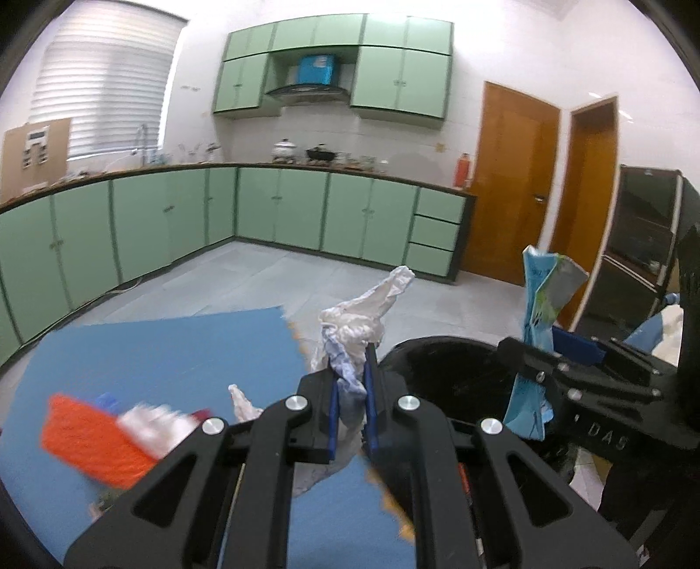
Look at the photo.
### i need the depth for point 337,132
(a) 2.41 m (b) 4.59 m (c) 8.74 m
a

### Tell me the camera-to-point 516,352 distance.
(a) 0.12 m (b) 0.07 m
a

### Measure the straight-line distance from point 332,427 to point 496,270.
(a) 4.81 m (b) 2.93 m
b

